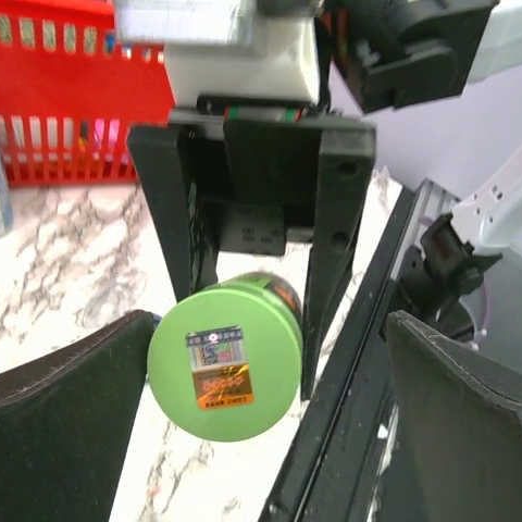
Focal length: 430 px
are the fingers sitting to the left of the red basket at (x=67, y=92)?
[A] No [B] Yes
[A]
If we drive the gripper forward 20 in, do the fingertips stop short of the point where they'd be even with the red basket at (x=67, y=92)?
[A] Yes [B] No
[B]
